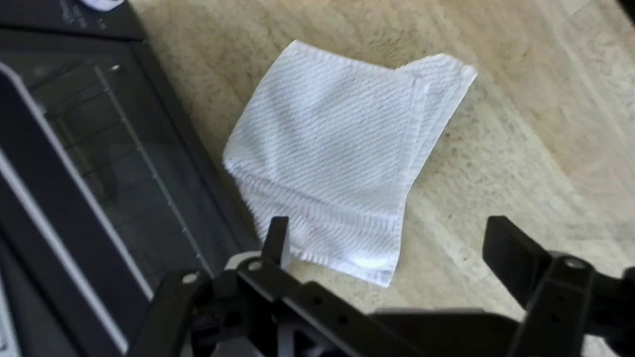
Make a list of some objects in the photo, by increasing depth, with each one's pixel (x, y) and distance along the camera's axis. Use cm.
- black toaster oven: [23, 105]; 16.0 cm
- white cloth: [336, 145]; 32.8 cm

